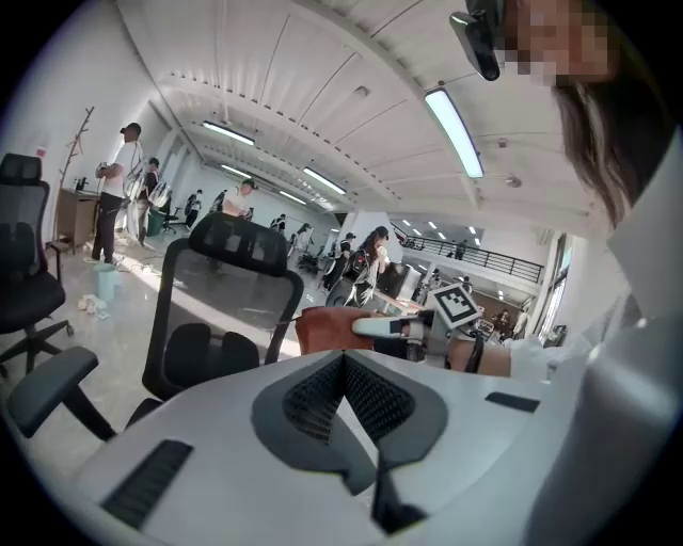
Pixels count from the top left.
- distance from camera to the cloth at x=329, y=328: 25 centimetres.
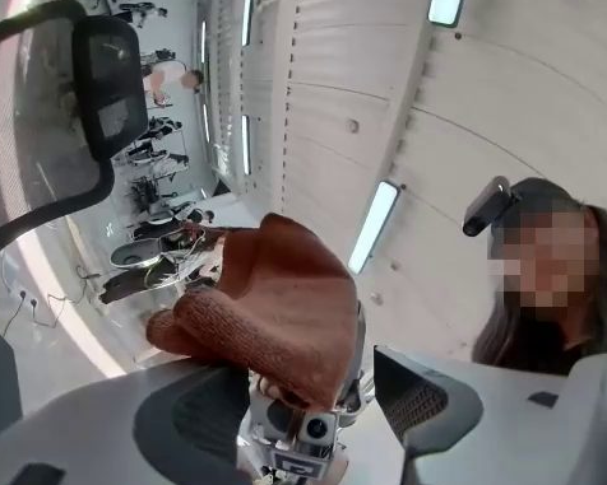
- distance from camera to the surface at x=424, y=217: 174 centimetres.
